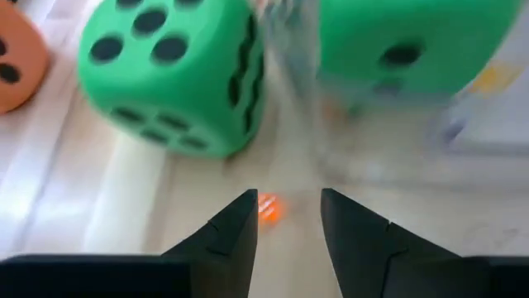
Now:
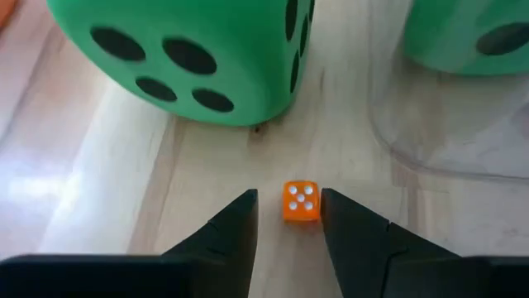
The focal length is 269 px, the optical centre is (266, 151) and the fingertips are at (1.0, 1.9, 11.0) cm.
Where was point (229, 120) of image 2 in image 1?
[206, 154]
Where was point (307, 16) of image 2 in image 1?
[256, 83]
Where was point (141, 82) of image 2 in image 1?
[144, 134]
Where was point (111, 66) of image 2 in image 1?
[126, 126]
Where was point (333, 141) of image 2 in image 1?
[286, 165]
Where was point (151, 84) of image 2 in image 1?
[151, 135]
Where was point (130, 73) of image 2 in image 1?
[137, 130]
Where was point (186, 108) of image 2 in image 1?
[176, 147]
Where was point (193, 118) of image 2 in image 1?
[181, 153]
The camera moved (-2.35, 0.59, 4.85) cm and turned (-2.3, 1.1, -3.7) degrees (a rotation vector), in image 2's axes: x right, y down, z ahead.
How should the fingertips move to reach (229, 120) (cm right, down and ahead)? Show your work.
Same point in image 1: (206, 154)
Lens distortion: small
With the camera's turn undone = (206, 154) rotated by (2.3, -1.1, 3.7) degrees = (201, 139)
Disparity in x = 201 − 229 = -28 px
Pixels from centre = 201 − 266 = -65 px
Depth = (focal length × move right − pixels from centre × move ahead) ÷ disparity = (269 × (-2.35) − (-65) × 4.85) ÷ (-28) = (-632.15 − (-315.25)) ÷ (-28) = -316.9 ÷ (-28) = 11.3 cm
Right of the camera = (x − centre x) × depth ÷ focal length = (229 − 266) × 11.3 ÷ 269 = -1.6 cm
Down from the camera = (y − centre y) × depth ÷ focal length = (120 − 151) × 11.3 ÷ 269 = -1.3 cm
Offset = (right, down, depth) − fingertips = (-1.6, -1.3, 11.3) − (1.0, 1.9, 11.0) = (-2.6, -3.2, 0.3) cm
Between the fingers? no
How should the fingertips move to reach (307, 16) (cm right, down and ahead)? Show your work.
Same point in image 1: (256, 83)
Lens distortion: small
With the camera's turn undone = (256, 83) rotated by (2.3, -1.1, 3.7) degrees = (256, 71)
Disparity in y = 71 − 16 = 55 px
Pixels from centre = 71 − 151 = -80 px
Depth = (focal length × move down − pixels from centre × move ahead) ÷ disparity = (269 × 0.59 − (-80) × 4.85) ÷ 55 = (158.71 − (-388)) ÷ 55 = 546.71 ÷ 55 = 9.9 cm
Right of the camera = (x − centre x) × depth ÷ focal length = (307 − 266) × 9.9 ÷ 269 = 1.5 cm
Down from the camera = (y − centre y) × depth ÷ focal length = (16 − 151) × 9.9 ÷ 269 = -5.0 cm
Offset = (right, down, depth) − fingertips = (1.5, -5.0, 9.9) − (1.0, 1.9, 11.0) = (0.5, -6.9, -1.1) cm
Between the fingers? no
